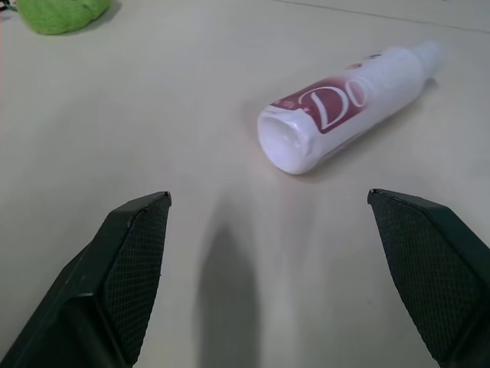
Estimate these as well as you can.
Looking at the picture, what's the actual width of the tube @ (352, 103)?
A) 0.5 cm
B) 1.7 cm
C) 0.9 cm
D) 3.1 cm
D
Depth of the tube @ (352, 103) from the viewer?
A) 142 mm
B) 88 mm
A
